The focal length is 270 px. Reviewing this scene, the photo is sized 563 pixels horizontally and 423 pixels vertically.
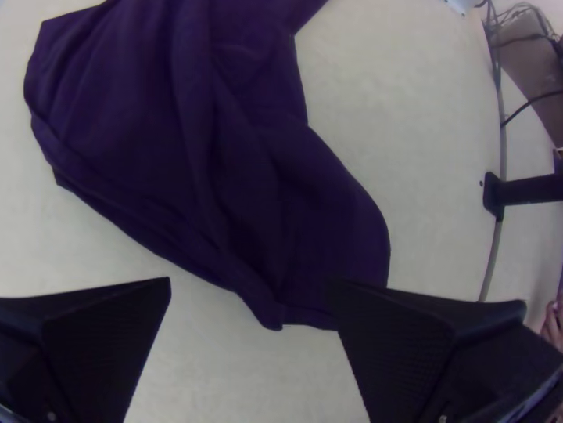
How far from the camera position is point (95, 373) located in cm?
4.8

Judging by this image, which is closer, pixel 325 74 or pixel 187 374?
pixel 187 374

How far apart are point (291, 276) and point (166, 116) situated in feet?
0.484

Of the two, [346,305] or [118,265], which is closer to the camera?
[346,305]

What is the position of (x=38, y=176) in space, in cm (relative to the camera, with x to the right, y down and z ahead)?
(-20.4, -3.2, 15.9)

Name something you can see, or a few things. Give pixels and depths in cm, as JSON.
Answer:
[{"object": "shirt", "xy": [204, 157], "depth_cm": 17.1}]

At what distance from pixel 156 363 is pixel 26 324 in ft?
0.592

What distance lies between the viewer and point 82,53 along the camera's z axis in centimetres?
15.9

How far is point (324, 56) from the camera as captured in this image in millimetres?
216

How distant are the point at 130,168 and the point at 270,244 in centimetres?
11.5

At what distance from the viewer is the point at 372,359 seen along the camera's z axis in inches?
2.94

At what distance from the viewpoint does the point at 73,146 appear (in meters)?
0.164

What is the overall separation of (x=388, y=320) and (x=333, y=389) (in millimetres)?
187

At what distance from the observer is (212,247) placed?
0.576ft

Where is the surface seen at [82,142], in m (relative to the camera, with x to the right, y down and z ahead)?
(-0.154, -0.056, 0.165)

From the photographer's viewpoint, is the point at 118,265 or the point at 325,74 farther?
the point at 325,74

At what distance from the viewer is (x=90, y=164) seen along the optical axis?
0.167 meters

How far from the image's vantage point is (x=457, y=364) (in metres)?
0.041
